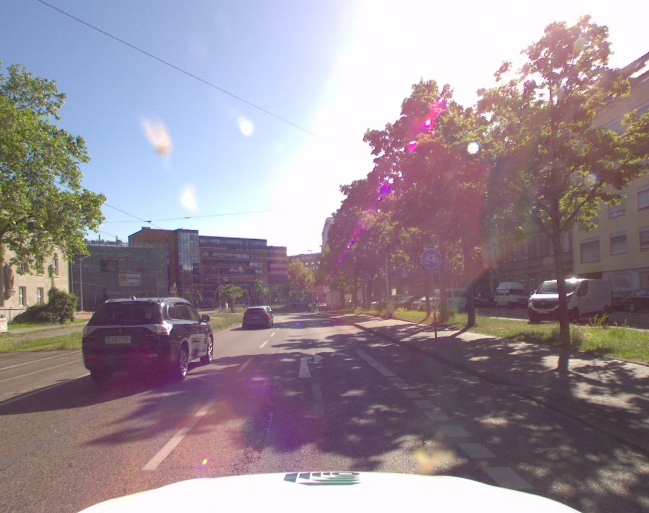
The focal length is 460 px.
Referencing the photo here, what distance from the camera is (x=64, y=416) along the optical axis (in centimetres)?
651

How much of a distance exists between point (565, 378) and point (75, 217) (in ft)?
105

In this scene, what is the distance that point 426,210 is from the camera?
21945mm

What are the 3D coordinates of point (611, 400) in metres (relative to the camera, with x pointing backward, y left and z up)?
(-6.57, -4.11, -2.04)

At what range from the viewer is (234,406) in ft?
22.5

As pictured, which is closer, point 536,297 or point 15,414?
point 15,414

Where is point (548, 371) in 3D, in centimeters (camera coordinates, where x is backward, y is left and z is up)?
(-884, -430, -219)

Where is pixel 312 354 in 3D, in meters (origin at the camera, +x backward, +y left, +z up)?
(-13.83, 0.38, -2.97)

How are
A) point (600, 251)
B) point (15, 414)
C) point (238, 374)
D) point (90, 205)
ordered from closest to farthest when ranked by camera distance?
1. point (15, 414)
2. point (238, 374)
3. point (90, 205)
4. point (600, 251)

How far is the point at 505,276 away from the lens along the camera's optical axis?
5323 centimetres

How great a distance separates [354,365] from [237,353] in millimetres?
4762

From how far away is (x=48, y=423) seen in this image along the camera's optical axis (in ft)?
20.2

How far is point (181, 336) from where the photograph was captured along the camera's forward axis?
28.7 ft

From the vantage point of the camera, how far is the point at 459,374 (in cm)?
950

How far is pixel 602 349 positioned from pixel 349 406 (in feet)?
24.0

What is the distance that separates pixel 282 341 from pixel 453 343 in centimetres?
747

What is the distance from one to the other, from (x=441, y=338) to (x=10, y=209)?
25.2 m

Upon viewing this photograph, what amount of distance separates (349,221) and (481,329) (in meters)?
30.9

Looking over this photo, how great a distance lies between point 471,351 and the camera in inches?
488

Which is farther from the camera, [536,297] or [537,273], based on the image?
[537,273]

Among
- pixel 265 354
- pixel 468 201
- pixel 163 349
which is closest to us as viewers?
pixel 163 349

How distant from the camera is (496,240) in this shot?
5511 centimetres

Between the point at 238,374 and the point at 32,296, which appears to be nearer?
the point at 238,374
